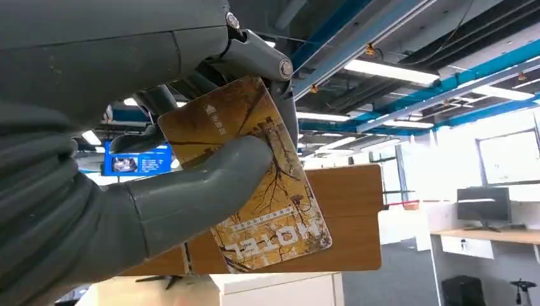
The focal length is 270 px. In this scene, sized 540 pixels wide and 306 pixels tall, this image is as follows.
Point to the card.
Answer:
(279, 201)

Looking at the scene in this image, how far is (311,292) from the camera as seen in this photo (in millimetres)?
417
